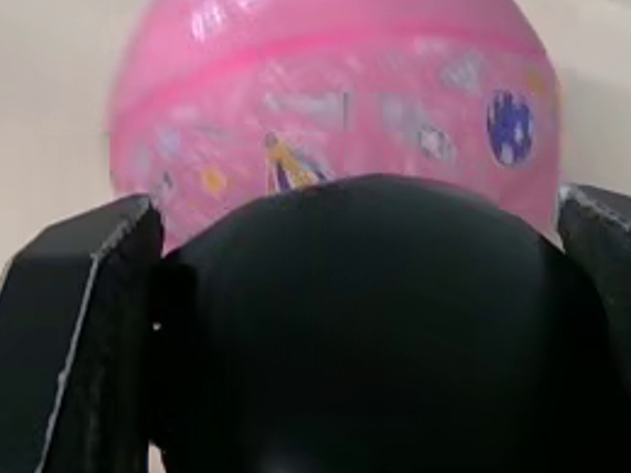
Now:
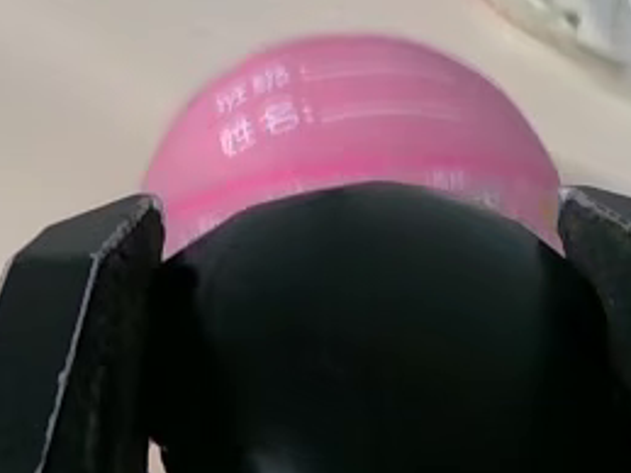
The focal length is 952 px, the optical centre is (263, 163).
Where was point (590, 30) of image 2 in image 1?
out of view
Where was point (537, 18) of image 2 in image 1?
out of view
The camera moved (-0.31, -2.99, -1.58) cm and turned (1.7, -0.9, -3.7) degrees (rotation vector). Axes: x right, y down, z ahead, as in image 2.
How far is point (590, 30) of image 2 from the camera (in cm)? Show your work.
Same point in image 1: out of view, so can't triangulate
Depth ≈ 58.1 cm
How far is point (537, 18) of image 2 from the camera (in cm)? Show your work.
Same point in image 1: out of view, so can't triangulate
Depth ≈ 61.1 cm
